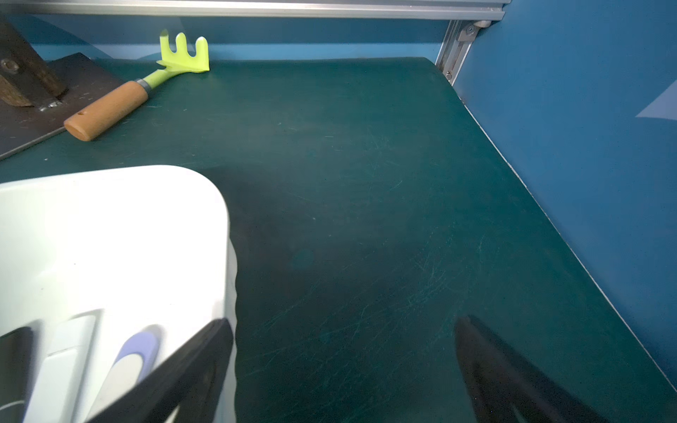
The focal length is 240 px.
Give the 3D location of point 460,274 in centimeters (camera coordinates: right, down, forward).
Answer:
(10.5, 5.5, 20.0)

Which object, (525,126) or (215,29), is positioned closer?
(525,126)

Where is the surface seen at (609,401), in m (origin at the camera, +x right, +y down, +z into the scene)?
(0.181, 0.122, 0.158)

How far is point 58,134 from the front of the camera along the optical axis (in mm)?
254

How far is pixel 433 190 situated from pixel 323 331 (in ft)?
0.560

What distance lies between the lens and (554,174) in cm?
28.1

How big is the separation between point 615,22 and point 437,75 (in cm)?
20.0

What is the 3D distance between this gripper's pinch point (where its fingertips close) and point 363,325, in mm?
84

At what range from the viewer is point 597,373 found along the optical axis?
16.6cm

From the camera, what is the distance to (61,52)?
34.6 centimetres

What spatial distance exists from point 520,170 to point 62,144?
54.3cm

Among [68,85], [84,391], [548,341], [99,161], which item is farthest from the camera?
[68,85]

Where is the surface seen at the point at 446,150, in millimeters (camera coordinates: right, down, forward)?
(134, -61, 289)

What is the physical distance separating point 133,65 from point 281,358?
16.45 inches

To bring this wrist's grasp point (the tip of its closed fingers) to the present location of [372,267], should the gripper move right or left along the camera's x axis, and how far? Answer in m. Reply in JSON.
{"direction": "right", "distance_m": 0.029}

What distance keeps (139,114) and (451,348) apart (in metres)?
0.388

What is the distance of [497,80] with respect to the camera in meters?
0.365

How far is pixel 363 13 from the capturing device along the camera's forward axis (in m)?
0.330

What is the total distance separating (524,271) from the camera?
0.207m

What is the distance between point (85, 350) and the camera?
0.463 feet

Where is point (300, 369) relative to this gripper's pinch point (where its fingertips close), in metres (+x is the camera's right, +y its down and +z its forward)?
(-0.024, 0.049, 0.058)

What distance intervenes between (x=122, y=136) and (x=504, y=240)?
1.333 feet

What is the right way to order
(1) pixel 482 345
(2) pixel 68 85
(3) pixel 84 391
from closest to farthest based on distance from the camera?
(1) pixel 482 345
(3) pixel 84 391
(2) pixel 68 85

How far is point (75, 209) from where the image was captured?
0.142 m

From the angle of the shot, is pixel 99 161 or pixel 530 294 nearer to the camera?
pixel 530 294

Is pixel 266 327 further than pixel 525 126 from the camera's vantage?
No

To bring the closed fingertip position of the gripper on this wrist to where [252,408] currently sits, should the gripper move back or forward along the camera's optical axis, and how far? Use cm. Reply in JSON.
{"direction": "forward", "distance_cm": 4.5}
